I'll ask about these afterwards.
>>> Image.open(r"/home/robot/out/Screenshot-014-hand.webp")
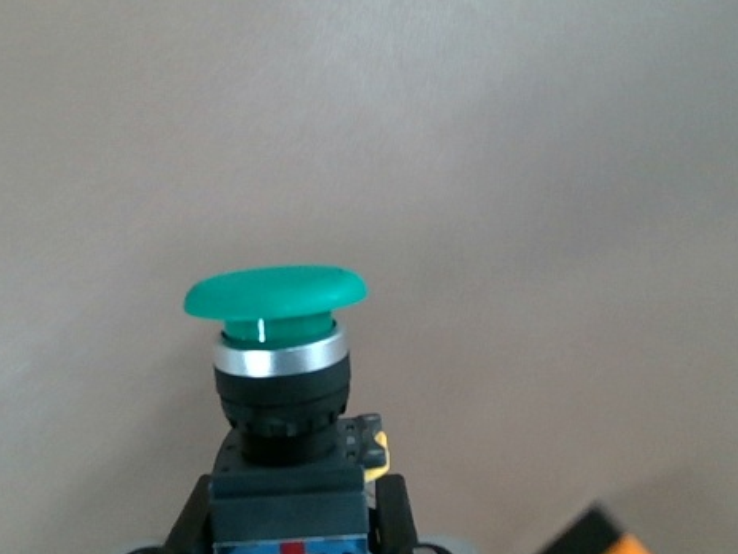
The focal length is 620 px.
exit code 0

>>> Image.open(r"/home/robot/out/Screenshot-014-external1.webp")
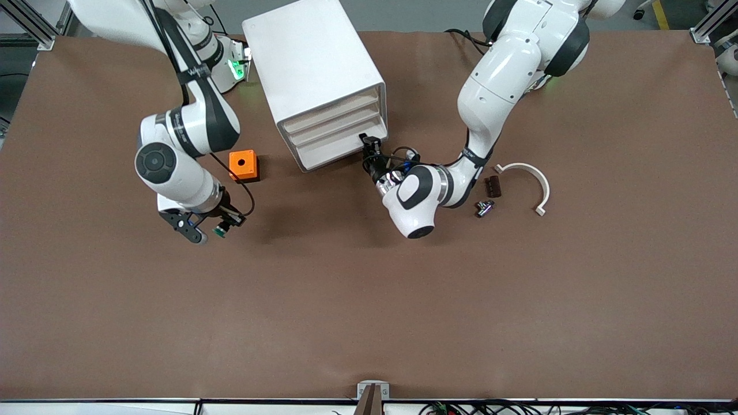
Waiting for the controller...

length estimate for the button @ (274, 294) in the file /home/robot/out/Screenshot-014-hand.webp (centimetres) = 3.5
